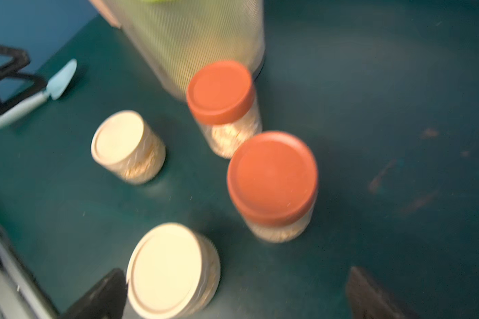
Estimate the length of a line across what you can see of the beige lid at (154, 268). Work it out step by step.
Real span ≈ 7.6 cm
Opposite edges: (129, 261), (199, 282)
Span in the image = sqrt((199 - 129)^2 + (282 - 261)^2) = 73 px
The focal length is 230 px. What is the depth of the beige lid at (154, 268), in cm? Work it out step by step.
Distance from the camera = focal length * real span / span in the image = 230 * 7.6 / 73 = 23.9 cm
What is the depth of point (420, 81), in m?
0.347
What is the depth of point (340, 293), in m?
0.247
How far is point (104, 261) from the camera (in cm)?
32.1
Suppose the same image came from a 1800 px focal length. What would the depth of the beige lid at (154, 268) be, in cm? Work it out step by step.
Distance from the camera = focal length * real span / span in the image = 1800 * 7.6 / 73 = 187.4 cm
